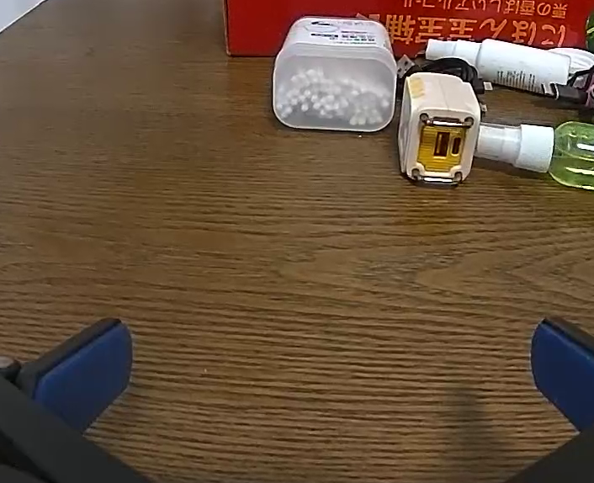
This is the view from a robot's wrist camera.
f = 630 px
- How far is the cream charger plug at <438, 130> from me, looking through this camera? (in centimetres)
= 28.1
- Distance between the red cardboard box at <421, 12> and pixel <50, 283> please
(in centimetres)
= 29.5
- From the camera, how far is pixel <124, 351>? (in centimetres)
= 13.4
